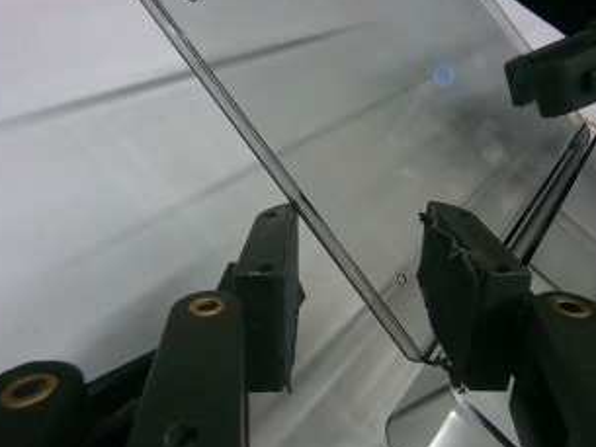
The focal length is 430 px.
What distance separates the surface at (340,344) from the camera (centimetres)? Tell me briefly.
Roughly 14.1 cm from the viewpoint.
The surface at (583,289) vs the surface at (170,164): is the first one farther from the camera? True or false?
true
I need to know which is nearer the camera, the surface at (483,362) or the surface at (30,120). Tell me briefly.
Closer: the surface at (483,362)
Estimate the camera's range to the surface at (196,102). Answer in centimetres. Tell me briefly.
Maybe 18.7 cm.
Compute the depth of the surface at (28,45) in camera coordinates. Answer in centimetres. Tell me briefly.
Roughly 17.5 cm.
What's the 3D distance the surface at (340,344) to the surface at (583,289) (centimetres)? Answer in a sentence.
I'd say 13.6 cm.
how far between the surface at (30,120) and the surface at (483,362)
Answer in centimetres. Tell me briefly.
About 16.3 cm, straight-line.
